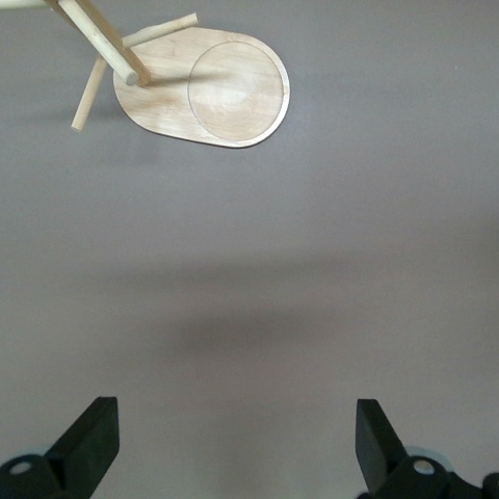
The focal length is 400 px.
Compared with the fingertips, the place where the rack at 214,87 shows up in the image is higher.
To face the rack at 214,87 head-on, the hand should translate 52 millimetres left and 240 millimetres up.
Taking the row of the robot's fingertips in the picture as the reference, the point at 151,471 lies below it.
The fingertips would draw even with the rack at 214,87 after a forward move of 361 millimetres.
